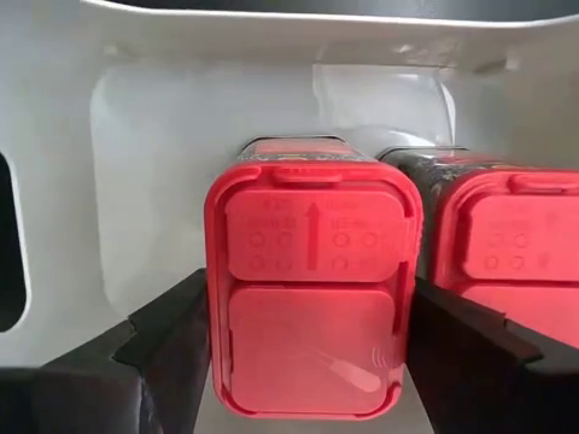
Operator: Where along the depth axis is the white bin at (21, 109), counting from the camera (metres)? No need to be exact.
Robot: ~0.12 meters
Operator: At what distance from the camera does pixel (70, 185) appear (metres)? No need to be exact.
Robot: ~0.15 meters
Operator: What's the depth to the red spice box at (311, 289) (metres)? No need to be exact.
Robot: ~0.09 meters
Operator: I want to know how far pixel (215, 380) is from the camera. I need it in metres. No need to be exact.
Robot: ~0.09 meters
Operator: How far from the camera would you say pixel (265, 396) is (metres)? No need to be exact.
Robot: ~0.09 meters
